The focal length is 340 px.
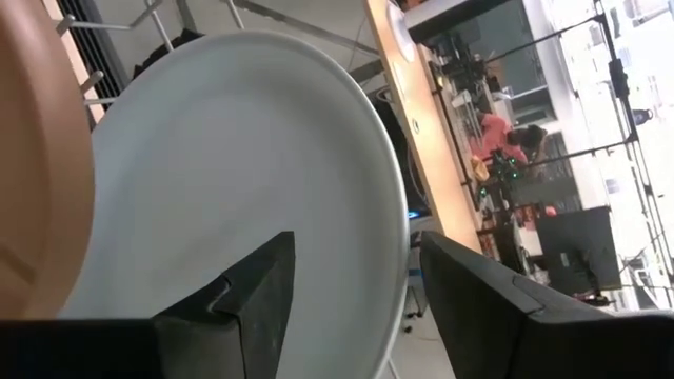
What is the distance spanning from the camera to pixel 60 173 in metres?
0.10

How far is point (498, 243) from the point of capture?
8.215 feet

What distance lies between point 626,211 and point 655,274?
540 millimetres

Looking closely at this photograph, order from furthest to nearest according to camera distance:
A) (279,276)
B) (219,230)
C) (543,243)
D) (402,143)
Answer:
1. (543,243)
2. (402,143)
3. (219,230)
4. (279,276)

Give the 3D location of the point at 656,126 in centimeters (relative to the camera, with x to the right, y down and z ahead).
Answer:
(231.5, -44.2, 245.9)

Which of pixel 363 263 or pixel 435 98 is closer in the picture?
pixel 363 263

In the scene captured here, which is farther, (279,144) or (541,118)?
(541,118)

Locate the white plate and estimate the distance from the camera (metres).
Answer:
[242,190], 0.154 metres

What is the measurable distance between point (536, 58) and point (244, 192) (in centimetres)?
300.7

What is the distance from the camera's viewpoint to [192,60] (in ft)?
0.49

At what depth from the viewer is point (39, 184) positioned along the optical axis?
10.0 centimetres

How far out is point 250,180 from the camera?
0.504ft

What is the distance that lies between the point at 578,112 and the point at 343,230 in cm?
304.0

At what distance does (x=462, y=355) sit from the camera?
0.263 feet

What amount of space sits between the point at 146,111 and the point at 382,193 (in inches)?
4.47

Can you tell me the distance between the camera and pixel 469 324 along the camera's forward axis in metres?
0.08

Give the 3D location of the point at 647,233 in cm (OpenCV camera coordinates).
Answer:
(234.8, 34.0, 256.8)

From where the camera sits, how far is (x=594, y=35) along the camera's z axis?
2.39 m
